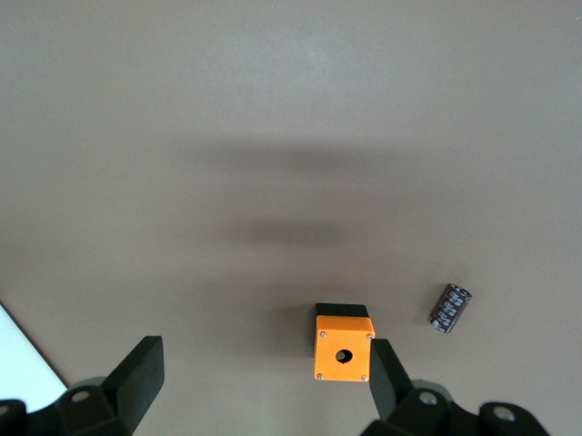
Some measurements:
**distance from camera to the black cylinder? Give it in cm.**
about 46.7cm

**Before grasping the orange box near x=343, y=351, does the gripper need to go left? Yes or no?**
no

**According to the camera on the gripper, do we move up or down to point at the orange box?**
down

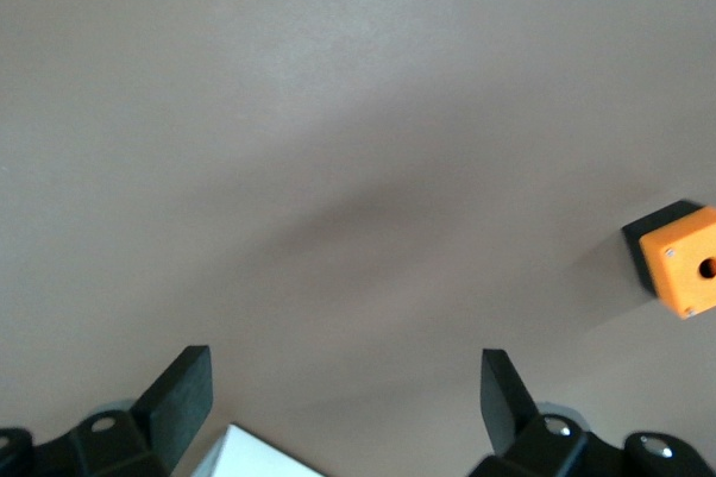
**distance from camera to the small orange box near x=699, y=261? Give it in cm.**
about 40.7cm

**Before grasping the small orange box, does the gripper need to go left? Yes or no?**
no

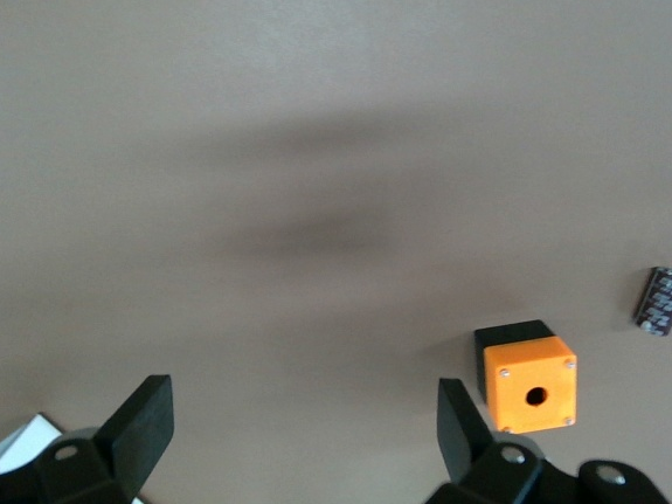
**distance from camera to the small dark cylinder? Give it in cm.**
about 42.7cm

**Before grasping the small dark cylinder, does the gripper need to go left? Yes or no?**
no

